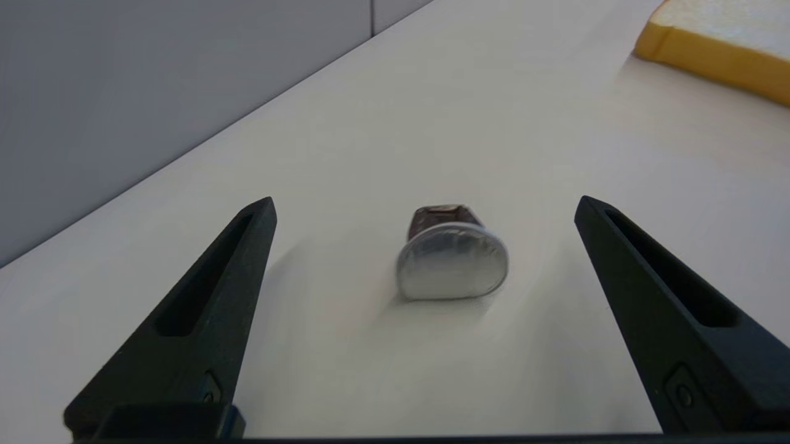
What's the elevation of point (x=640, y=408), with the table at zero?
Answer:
0.0 inches
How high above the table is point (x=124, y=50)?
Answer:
2.1 inches
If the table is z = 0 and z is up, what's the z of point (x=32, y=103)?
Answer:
2.0 inches
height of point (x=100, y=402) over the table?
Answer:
2.6 inches
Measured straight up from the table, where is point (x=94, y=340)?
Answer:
0.0 inches
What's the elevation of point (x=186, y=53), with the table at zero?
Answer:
1.7 inches
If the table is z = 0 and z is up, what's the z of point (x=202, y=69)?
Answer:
1.3 inches
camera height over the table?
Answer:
5.2 inches
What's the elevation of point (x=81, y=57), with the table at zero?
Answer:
2.2 inches
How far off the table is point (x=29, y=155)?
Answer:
1.4 inches
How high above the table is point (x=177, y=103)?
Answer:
1.0 inches
